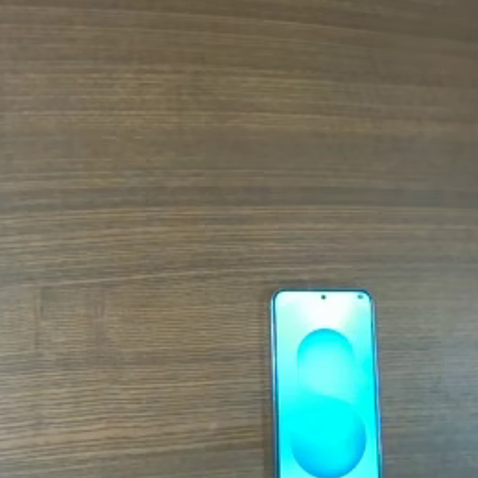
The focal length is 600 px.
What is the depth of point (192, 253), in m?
0.390
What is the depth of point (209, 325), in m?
0.386
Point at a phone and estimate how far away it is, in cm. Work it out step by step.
Position in the image: (322, 320)
Endpoints: (273, 407), (378, 402)
Span in pixels = sqrt((378 - 273)**2 + (407 - 402)**2) = 105 px
Actual span ~ 7.0 cm
Distance = focal length * actual span / span in pixels = 600 * 7.0 / 105 = 40.0 cm
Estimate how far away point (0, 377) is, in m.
0.355
